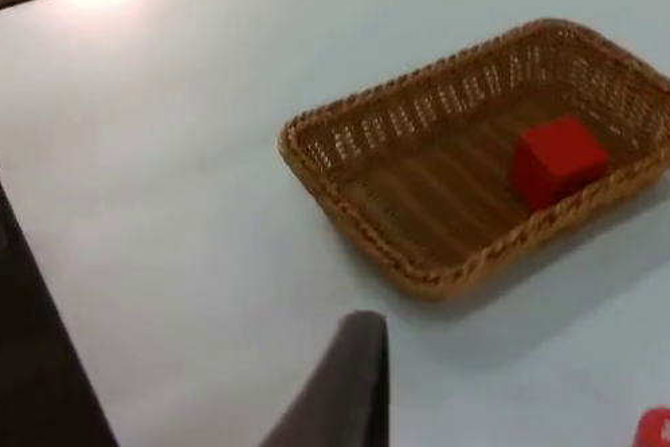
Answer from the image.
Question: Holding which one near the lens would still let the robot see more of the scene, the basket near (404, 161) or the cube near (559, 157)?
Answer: the cube

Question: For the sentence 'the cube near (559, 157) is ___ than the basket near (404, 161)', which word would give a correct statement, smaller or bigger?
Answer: smaller

